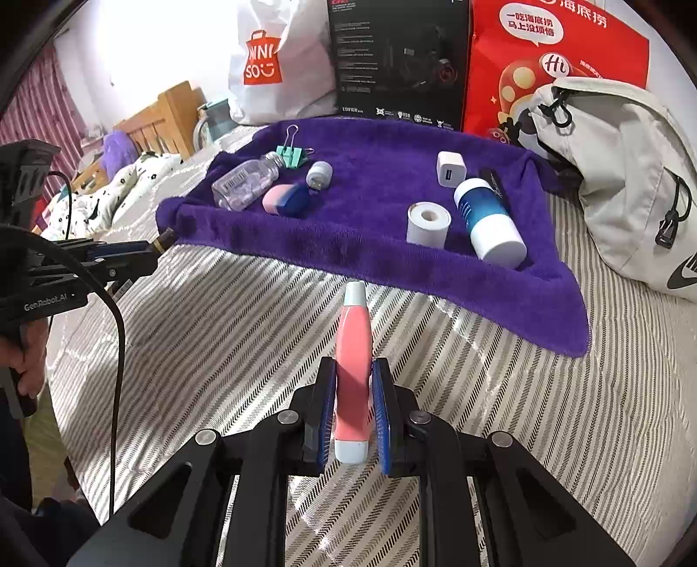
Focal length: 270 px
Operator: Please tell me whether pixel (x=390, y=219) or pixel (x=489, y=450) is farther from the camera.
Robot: pixel (x=390, y=219)
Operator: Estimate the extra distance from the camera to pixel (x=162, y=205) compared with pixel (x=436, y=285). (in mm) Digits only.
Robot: 50
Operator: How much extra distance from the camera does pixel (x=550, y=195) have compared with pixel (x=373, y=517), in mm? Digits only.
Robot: 134
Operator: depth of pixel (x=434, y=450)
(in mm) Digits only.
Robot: 63
